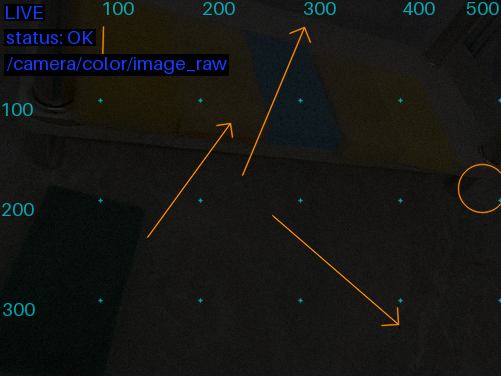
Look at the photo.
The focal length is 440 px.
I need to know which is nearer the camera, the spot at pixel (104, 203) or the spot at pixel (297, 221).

the spot at pixel (104, 203)

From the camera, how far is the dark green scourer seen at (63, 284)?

11.7 inches

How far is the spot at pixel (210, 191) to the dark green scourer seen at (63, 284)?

5.7 inches

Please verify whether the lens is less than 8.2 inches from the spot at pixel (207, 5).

nope

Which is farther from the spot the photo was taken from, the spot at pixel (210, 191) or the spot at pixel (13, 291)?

the spot at pixel (210, 191)

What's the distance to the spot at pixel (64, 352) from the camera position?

11.0 inches

